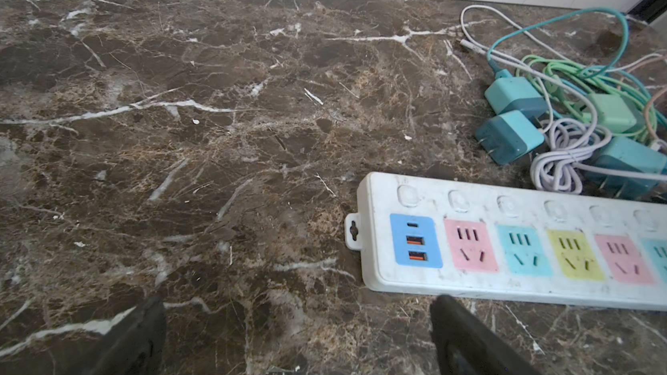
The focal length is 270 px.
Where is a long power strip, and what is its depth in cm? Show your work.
Location: (454, 238)
Opposite edges: (512, 300), (520, 189)
Apparent size = sqrt((520 - 512)**2 + (300 - 189)**2) = 111 px
True size ~ 8.7 cm
Distance from the camera = focal length * true size / apparent size = 270 * 8.7 / 111 = 21.2 cm
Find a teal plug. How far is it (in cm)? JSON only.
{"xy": [507, 136], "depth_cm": 25.9}
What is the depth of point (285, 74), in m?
0.292
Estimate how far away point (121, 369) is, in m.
0.071
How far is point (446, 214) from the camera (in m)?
0.204
